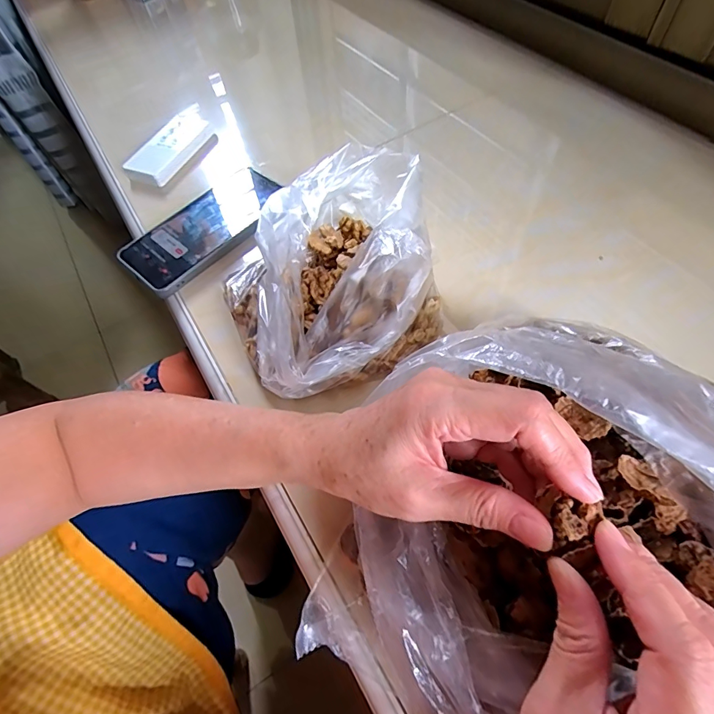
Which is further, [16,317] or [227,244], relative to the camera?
[16,317]

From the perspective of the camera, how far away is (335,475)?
20.5 centimetres

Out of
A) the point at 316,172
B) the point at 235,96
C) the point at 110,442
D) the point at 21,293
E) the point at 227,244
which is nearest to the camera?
the point at 110,442

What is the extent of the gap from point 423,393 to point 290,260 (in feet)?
0.503

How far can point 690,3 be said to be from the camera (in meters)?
0.390

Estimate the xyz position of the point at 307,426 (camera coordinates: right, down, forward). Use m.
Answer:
(-0.028, 0.038, 0.229)

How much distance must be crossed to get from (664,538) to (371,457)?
6.49 inches

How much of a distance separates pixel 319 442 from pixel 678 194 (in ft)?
1.367

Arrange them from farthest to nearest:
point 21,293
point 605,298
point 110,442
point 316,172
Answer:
point 21,293
point 605,298
point 316,172
point 110,442

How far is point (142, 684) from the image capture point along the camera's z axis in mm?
357

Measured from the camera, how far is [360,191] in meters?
0.331

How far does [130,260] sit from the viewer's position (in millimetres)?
376

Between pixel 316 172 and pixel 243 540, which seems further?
pixel 243 540

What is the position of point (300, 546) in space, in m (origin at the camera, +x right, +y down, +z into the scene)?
(-0.035, 0.119, 0.259)

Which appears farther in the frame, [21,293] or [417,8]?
[21,293]

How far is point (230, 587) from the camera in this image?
2.073 ft

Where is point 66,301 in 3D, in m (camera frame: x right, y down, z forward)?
(-0.992, -0.191, 1.414)

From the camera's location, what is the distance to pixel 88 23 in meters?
0.648

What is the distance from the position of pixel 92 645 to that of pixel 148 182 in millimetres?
430

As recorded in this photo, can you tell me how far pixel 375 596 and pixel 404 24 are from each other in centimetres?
83.9

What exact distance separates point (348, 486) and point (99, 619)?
10.70 inches

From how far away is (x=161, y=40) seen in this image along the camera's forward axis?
0.711 meters

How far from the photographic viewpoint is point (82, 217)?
114.4 cm
